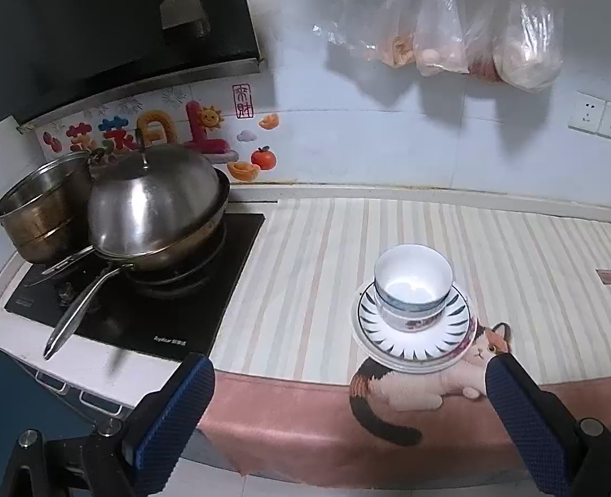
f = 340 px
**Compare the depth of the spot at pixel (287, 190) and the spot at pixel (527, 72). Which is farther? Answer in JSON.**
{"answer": "spot at pixel (287, 190)"}

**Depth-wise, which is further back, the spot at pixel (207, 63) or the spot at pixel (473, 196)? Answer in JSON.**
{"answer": "spot at pixel (473, 196)"}

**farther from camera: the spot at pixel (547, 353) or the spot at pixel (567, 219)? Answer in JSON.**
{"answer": "spot at pixel (567, 219)"}

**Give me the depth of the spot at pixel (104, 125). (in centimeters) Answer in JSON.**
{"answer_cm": 74.7}

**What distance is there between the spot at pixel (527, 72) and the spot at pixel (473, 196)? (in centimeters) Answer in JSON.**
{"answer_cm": 37.2}

